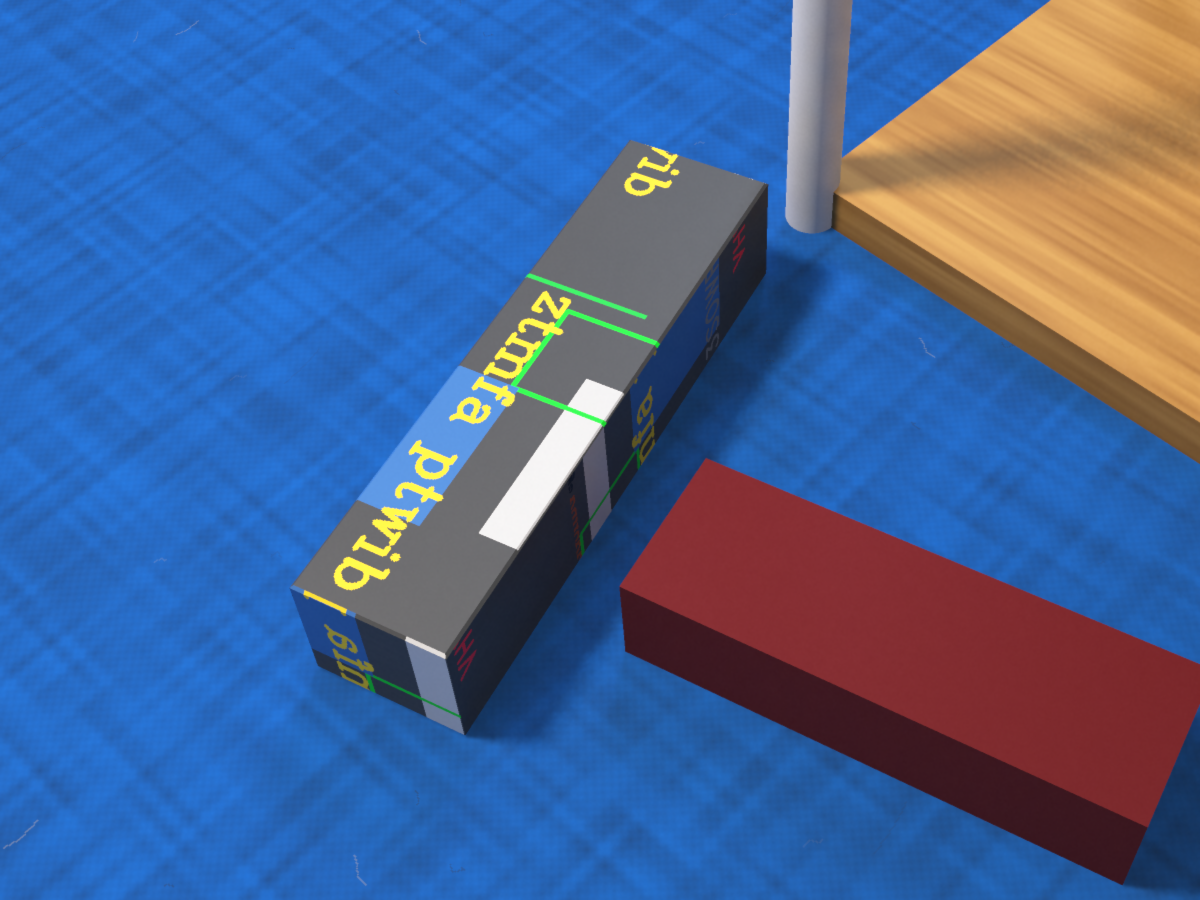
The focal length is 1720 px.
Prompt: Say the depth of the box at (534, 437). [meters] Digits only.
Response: 0.44

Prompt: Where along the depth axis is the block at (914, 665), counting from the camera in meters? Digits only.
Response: 0.40

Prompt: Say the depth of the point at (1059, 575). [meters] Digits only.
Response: 0.45

